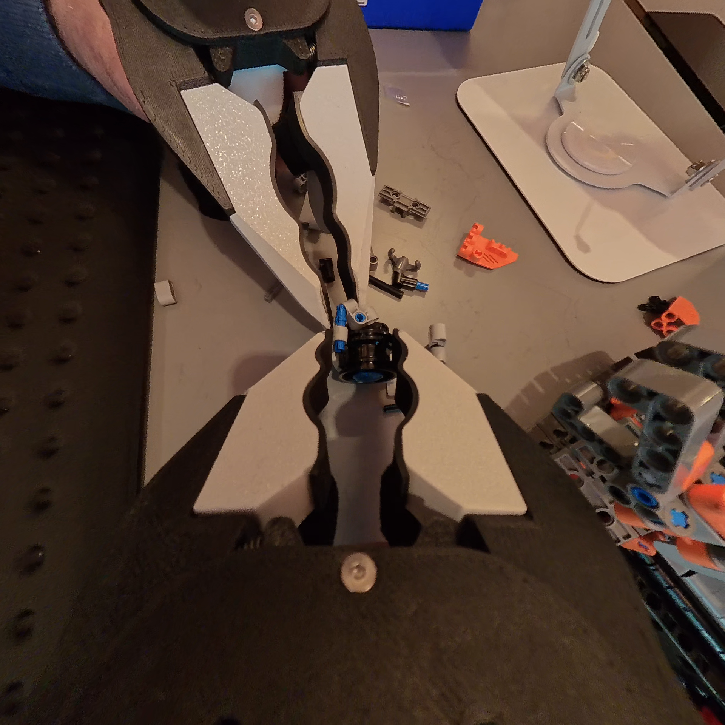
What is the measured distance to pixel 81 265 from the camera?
164mm

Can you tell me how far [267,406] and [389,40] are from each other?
1.257 feet

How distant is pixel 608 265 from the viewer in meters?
0.220

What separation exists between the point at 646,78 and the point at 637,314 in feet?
0.935

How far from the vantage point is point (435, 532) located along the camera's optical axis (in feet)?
0.191

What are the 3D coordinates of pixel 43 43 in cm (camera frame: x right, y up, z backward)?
(-15.2, 15.2, -14.5)

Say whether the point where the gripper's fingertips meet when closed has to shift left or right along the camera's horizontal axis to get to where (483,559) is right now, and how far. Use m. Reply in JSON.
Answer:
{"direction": "right", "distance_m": 0.020}

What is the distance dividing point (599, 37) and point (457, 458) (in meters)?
0.501

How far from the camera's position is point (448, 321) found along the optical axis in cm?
19.8

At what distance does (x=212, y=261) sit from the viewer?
0.197 meters

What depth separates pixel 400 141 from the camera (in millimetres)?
249

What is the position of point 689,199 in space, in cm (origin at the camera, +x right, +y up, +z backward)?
(26.8, 13.4, -24.9)

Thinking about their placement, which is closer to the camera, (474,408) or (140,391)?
(474,408)

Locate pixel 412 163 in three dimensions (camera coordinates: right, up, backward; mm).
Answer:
(40, 158, -241)

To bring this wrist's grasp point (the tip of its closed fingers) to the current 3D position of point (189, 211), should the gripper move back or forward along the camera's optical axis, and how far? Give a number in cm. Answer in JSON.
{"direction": "forward", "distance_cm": 5.5}

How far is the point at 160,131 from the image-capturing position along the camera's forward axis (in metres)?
0.107

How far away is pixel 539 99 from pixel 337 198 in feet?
0.907

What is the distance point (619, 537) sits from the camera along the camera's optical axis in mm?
115

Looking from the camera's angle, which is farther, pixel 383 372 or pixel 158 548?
pixel 383 372

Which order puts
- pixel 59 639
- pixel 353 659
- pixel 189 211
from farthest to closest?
1. pixel 189 211
2. pixel 59 639
3. pixel 353 659

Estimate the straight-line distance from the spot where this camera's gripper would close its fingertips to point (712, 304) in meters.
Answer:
0.263

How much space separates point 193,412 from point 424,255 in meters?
0.176

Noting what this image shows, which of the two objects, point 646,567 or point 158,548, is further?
point 646,567

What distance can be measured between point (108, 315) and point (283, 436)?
0.145 metres

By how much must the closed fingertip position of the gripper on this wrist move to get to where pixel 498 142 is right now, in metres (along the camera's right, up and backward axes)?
(0.112, 0.168, -0.100)

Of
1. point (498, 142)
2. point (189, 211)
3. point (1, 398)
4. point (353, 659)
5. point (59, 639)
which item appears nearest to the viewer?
point (353, 659)

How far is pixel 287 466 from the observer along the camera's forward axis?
7.1cm
